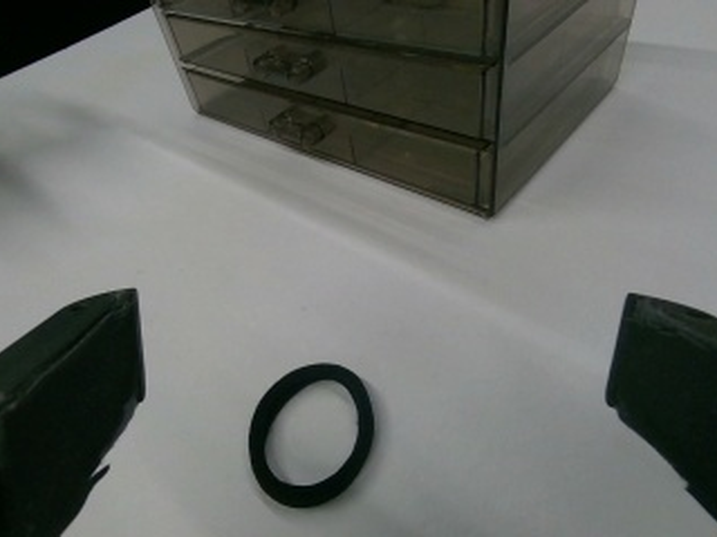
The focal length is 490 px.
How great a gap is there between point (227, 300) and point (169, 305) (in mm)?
29

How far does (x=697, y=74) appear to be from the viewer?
273 millimetres

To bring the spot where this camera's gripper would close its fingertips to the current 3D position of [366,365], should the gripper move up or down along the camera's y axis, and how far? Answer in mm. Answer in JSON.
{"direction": "down", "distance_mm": 29}

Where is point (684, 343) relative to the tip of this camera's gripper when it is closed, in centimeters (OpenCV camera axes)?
(4.7, 0.4, -3.8)

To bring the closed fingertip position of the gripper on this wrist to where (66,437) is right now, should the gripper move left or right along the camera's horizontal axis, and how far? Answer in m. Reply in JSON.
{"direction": "left", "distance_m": 0.037}

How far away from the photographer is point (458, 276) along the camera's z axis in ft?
0.661

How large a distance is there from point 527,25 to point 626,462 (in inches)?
5.70

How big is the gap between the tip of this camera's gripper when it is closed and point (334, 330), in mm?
82

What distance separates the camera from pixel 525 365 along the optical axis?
16.9 cm

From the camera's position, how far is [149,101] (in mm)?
378

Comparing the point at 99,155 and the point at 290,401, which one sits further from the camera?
the point at 99,155

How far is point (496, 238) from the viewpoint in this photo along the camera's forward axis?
0.213 metres

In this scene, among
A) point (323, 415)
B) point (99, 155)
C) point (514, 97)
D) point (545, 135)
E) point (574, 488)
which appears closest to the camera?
point (574, 488)

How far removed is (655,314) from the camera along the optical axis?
0.079 meters

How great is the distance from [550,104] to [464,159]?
4.7 cm

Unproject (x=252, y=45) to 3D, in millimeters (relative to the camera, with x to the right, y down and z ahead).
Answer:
(-57, -119, 257)

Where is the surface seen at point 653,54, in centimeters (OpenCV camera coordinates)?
(17.1, -12.5, 29.5)

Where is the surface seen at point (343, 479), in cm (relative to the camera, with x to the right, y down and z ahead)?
(-0.5, 6.5, 14.8)

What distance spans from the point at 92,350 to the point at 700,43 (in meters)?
0.358

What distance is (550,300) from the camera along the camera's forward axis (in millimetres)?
186

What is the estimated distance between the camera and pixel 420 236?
22.2 cm

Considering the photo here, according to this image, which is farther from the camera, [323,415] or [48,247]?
[48,247]

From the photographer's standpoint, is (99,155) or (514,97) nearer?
(514,97)

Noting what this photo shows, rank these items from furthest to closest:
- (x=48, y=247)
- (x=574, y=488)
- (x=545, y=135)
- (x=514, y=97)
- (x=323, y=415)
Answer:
(x=48, y=247) → (x=545, y=135) → (x=514, y=97) → (x=323, y=415) → (x=574, y=488)

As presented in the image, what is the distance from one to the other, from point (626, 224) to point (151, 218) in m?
0.233

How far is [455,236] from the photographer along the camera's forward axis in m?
0.218

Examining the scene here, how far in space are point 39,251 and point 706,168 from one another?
33.5cm
